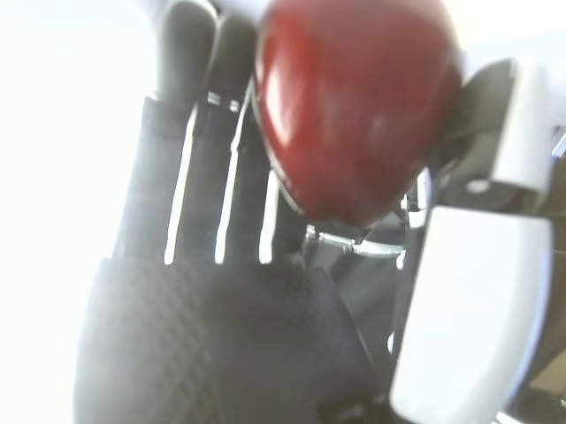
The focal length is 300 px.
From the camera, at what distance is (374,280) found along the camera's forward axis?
1006 mm
